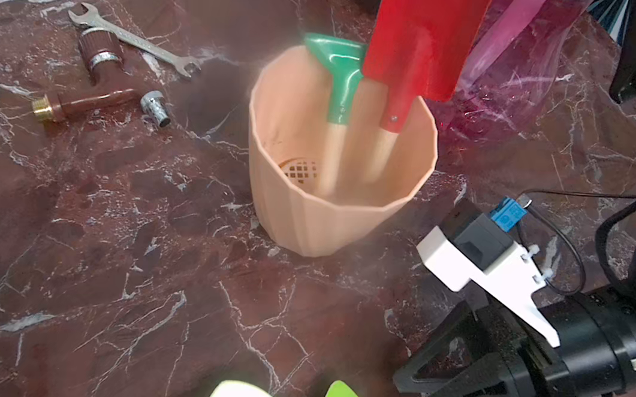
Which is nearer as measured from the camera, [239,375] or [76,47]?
[239,375]

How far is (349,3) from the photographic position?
21.38 inches

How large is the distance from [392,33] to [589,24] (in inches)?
20.67

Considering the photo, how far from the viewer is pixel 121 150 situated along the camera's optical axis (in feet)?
1.208

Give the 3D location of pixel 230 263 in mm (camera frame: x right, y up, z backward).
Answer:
(-78, -54, -347)

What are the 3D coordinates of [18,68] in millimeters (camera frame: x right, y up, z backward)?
(-295, 119, -378)

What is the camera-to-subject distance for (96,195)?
1.124ft

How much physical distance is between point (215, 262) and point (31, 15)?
32.2cm

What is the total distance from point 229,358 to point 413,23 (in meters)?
0.269

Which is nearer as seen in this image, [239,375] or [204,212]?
[239,375]

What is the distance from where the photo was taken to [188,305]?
12.68 inches

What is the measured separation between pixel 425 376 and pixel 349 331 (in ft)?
0.225

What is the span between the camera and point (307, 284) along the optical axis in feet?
1.173

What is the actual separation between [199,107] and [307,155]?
0.122 m

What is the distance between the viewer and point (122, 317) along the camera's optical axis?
0.305 m

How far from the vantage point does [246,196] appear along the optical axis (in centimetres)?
38.1

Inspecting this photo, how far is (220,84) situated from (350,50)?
174 mm

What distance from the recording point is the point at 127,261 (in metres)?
0.325

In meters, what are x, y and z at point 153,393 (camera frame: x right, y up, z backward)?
(-0.125, -0.138, -0.287)

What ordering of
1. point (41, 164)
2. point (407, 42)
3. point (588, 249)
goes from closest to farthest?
point (407, 42) → point (41, 164) → point (588, 249)

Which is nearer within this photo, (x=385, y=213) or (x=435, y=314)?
(x=385, y=213)

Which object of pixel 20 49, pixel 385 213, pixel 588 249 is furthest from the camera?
pixel 588 249

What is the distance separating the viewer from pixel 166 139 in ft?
1.265
